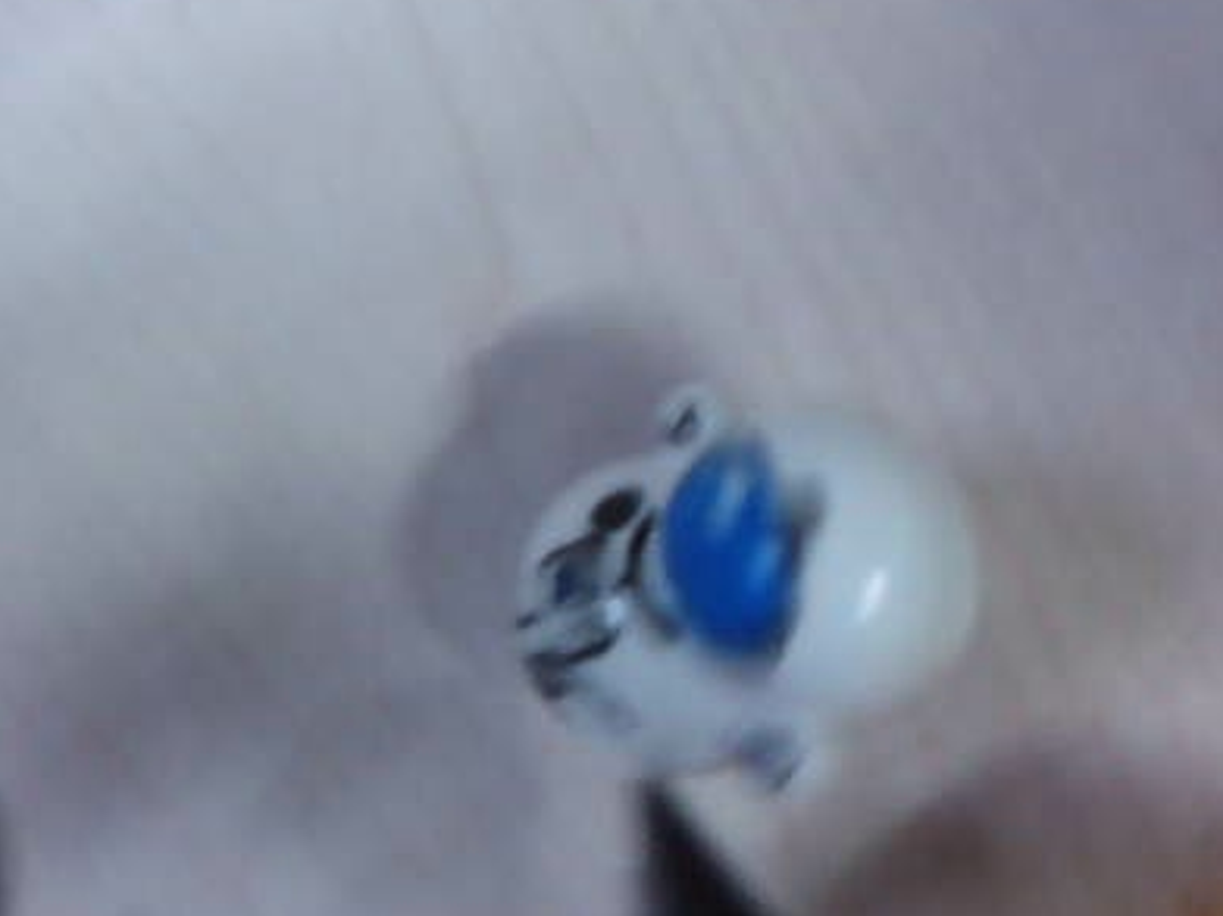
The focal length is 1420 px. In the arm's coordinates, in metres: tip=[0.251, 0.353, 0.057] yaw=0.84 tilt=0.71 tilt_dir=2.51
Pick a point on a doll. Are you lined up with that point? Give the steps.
Doll: pixel (758, 579)
Going straight down, the gripper lands at: (379, 737)
Gap right in the image ≈ 0.029 m
Gap up in the image ≈ 0.015 m
Image right, in the arm's axes = (cos(yaw), sin(yaw)) = (cos(0.84), sin(0.84)) = (0.667, 0.745)
Image up, in the arm's axes = (-sin(yaw), cos(yaw)) = (-0.745, 0.667)
Move = gap right × image right + gap up × image up = 0.029 × (0.667, 0.745) + 0.015 × (-0.745, 0.667) = (0.008, 0.032) m
New position = tip + move = (0.251, 0.353) + (0.008, 0.032) = (0.259, 0.385) m
Distance to move = √(0.008² + 0.032²) = 0.033 m
Lined up (within 0.02 m)? 0.033 ≥ 0.02, so no
